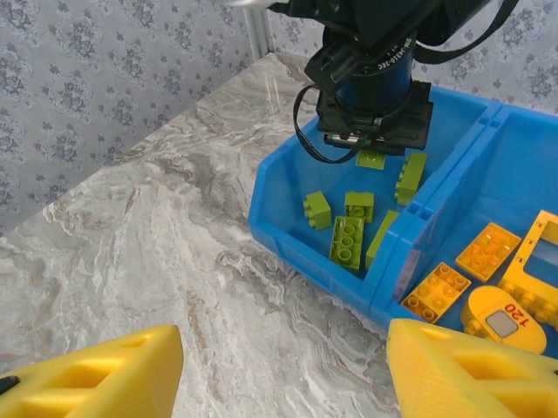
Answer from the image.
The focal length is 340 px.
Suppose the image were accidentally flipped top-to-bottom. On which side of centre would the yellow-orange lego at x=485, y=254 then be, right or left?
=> Right.
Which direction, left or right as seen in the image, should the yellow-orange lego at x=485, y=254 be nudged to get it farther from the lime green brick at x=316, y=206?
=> Right.
